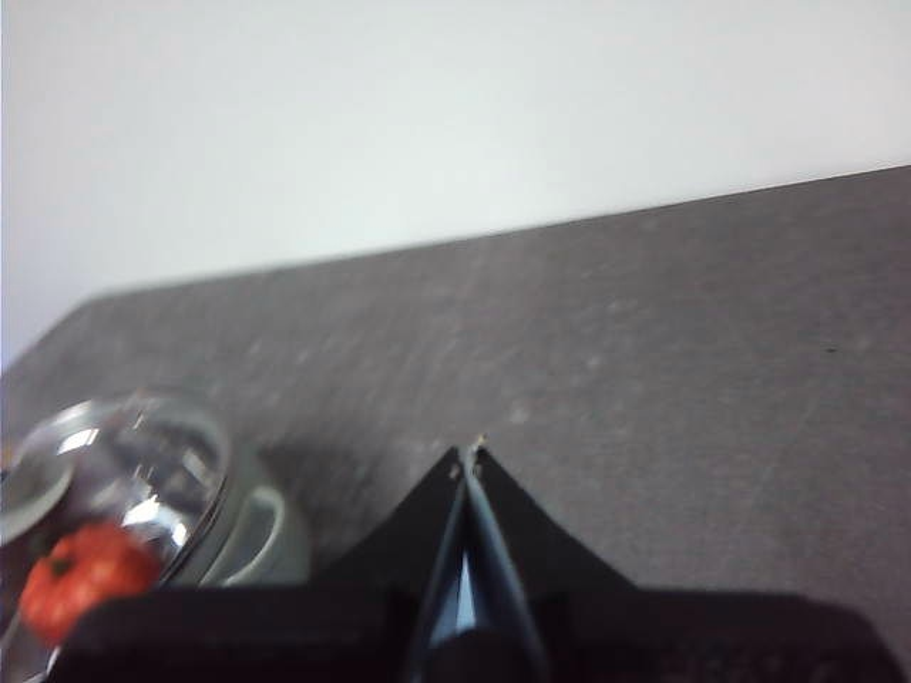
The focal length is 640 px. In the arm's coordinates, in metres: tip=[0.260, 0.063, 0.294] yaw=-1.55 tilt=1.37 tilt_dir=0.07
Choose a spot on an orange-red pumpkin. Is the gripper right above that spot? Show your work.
Orange-red pumpkin: at (84, 576)
Going straight down, the gripper lands: below the image
Error right in the image: about -0.281 m
Error up in the image: about 0.153 m
Image right, in the arm's axes = (cos(yaw), sin(yaw)) = (cos(-1.55), sin(-1.55)) = (0.021, -1.000)
Image up, in the arm's axes = (-sin(yaw), cos(yaw)) = (1.000, 0.021)
Move = error right * image right + error up * image up = -0.281 * (0.021, -1.000) + 0.153 * (1.000, 0.021) = (0.147, 0.284) m
New position = tip + move = (0.260, 0.063) + (0.147, 0.284) = (0.407, 0.347) m
Distance to move = sqrt(0.147^2 + 0.284^2) = 0.320 m
Lined up (within 0.02 m)? 0.320 >= 0.02, so no
